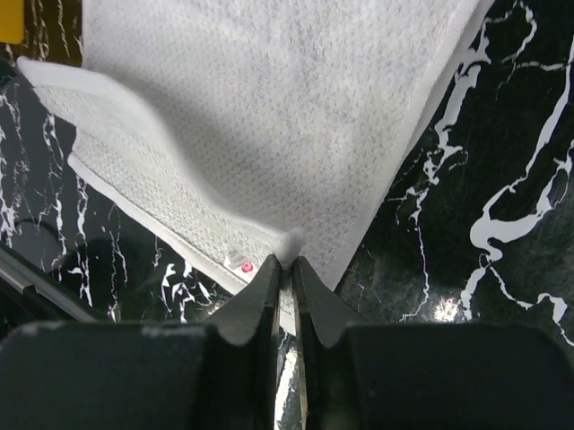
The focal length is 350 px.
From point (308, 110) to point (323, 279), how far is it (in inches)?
3.54

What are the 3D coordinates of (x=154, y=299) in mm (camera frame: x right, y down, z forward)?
(-104, 62, 268)

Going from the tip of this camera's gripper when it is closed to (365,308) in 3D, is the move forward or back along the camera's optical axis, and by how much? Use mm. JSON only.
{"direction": "forward", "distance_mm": 34}

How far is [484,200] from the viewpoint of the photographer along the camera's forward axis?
147 millimetres

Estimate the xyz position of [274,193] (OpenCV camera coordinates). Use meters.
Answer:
(-0.008, -0.014, 0.185)

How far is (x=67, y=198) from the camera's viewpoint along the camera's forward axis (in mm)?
300

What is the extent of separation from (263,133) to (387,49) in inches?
2.80

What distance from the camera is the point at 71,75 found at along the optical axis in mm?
200

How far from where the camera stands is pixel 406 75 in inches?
5.73

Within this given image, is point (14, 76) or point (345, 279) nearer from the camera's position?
point (345, 279)

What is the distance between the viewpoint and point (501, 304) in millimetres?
151

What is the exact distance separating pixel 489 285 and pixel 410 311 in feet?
0.124

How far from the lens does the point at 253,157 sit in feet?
0.617

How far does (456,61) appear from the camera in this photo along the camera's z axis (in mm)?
141

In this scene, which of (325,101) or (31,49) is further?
(31,49)

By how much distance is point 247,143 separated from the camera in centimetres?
18.9

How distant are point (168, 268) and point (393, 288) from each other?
16.0 centimetres

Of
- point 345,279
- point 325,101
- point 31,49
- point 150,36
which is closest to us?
point 325,101

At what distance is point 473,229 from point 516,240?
16 millimetres

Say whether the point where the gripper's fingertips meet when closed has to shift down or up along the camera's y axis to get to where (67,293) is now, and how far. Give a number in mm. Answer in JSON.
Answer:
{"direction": "down", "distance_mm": 51}

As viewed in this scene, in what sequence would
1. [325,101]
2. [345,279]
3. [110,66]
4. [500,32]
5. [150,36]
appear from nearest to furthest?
[500,32]
[325,101]
[345,279]
[150,36]
[110,66]

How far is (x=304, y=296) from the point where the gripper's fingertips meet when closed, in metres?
0.051

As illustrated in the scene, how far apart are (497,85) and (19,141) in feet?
1.248

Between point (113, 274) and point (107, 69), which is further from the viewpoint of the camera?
point (113, 274)

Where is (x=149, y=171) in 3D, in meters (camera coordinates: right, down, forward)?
(-0.092, -0.031, 0.227)

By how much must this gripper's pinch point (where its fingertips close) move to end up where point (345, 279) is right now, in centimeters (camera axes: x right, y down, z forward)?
(3.1, 1.3, 3.7)

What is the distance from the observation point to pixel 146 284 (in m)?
0.269
